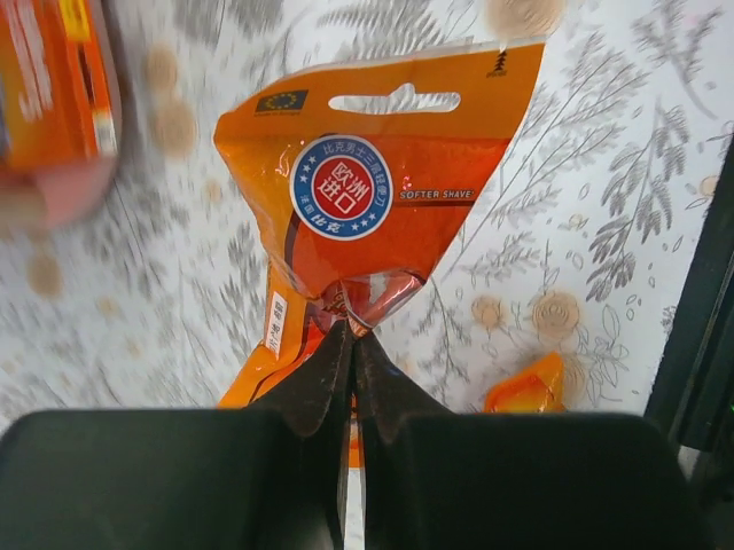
Along the viewing direction, how far away is the spot at pixel [240, 280]?
A. 326 millimetres
B. 69 millimetres
C. 150 millimetres
D. 32 millimetres
-> A.
In this photo, does the spot at pixel [95, 160] lie less than 600 millimetres from the point the shot was taken from?
A. Yes
B. No
-> A.
Is the spot at pixel [140, 54] more in the foreground than the spot at pixel [310, 141]?
A. Yes
B. No
-> B.
Which object has the greater depth, the spot at pixel [297, 352] or the spot at pixel [205, 244]?
A. the spot at pixel [297, 352]
B. the spot at pixel [205, 244]
-> B.
